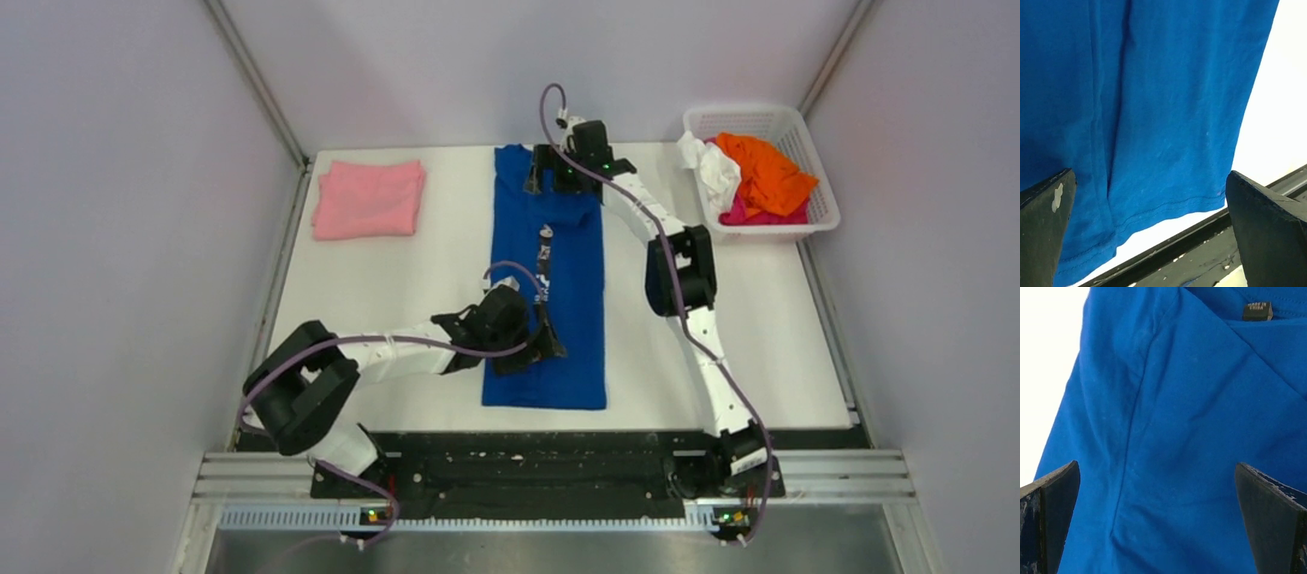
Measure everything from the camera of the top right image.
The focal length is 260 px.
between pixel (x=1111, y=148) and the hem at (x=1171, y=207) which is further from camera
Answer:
The hem at (x=1171, y=207)
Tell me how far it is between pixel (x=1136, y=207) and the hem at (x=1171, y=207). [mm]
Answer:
39 mm
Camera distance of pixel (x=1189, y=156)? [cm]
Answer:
21.2 cm
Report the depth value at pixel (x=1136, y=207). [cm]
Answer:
20.2 cm
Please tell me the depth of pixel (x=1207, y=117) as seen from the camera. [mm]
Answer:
200 mm
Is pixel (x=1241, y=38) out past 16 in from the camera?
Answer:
No
